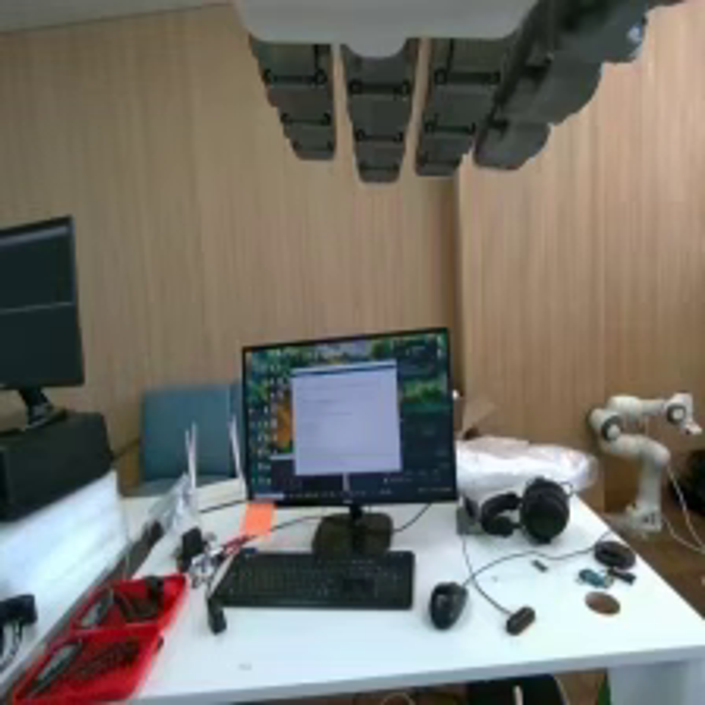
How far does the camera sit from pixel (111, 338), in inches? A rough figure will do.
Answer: About 112 inches.
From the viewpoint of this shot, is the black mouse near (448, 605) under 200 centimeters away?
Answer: Yes.
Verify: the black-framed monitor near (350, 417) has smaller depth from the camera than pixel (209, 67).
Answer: Yes.
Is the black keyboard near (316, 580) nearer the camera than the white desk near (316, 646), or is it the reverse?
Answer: The white desk.
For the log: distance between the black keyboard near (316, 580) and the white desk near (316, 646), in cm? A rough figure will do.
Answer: About 16 centimeters.
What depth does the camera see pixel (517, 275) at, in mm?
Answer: About 2614 millimeters.
